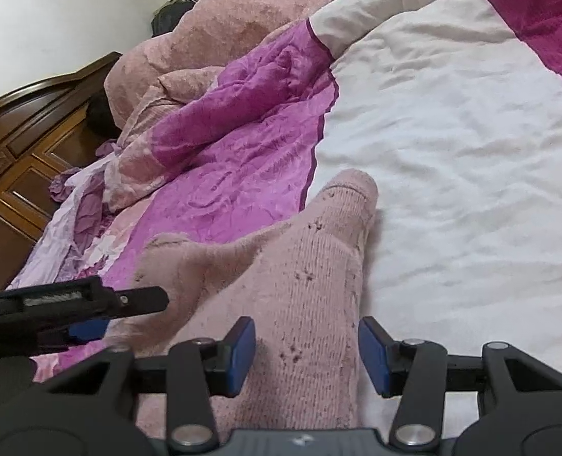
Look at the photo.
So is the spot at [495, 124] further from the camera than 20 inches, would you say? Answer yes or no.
no
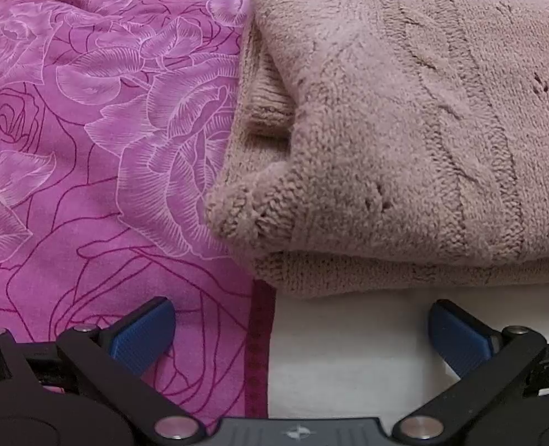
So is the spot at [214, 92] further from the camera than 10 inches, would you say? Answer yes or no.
no
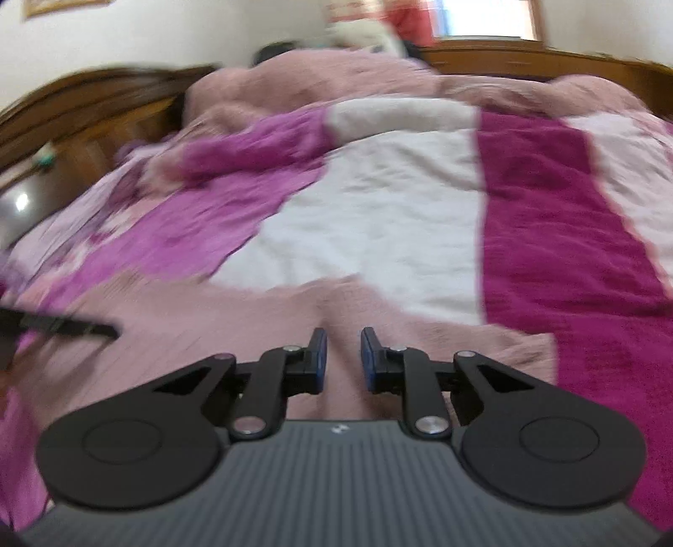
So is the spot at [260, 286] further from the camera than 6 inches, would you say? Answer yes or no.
yes
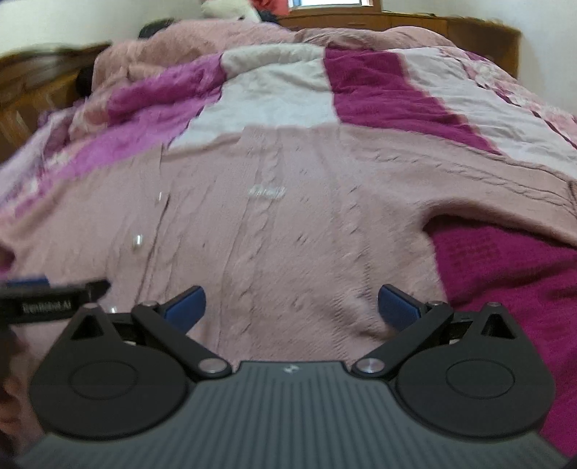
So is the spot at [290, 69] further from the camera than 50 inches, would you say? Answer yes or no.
no
